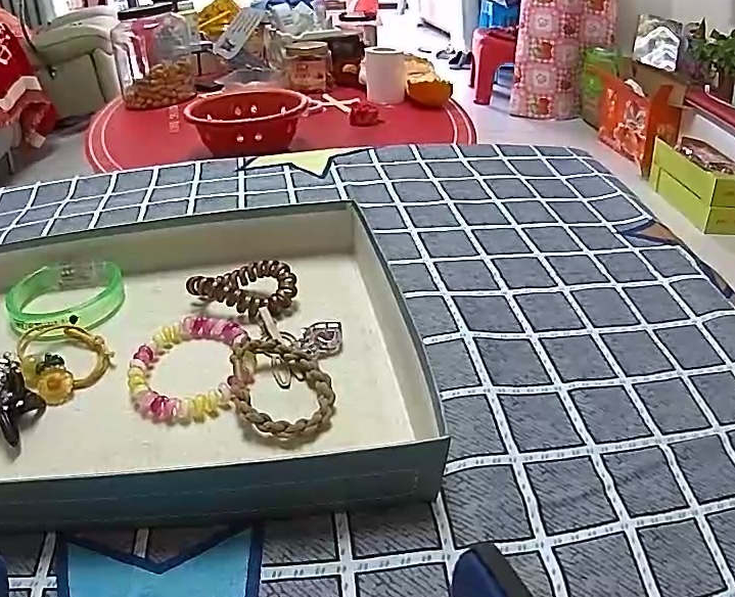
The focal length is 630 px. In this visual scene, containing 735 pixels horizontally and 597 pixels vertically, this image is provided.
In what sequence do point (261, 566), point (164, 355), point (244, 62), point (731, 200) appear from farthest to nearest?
point (731, 200) → point (244, 62) → point (164, 355) → point (261, 566)

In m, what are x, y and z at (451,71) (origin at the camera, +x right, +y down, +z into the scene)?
(0.509, -1.265, 3.351)

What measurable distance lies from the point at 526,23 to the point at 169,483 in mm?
2647

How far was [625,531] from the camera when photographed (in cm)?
23.1

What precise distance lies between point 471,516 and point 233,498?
94 millimetres

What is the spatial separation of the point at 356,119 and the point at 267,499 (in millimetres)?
880

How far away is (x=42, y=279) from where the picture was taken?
36.7 cm

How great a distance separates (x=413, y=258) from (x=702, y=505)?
0.774 ft

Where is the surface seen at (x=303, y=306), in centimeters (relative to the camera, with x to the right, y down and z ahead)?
(-3.6, 0.4, 35.6)

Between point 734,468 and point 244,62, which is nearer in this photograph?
point 734,468

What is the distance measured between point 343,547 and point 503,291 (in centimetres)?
20.4

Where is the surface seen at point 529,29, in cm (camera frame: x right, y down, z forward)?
(71.9, -112.8, 242.4)

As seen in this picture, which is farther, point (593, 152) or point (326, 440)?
point (593, 152)

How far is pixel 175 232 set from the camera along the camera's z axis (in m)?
0.38

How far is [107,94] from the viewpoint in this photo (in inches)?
94.85

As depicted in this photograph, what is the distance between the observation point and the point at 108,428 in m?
0.27

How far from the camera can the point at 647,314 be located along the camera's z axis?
1.189 ft

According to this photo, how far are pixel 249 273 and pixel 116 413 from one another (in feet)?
0.39

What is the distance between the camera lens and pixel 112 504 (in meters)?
0.21

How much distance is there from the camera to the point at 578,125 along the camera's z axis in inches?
100.14

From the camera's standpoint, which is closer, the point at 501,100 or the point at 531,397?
the point at 531,397

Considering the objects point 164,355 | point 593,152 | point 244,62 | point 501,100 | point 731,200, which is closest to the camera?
point 164,355

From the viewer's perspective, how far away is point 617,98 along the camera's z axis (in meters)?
2.22
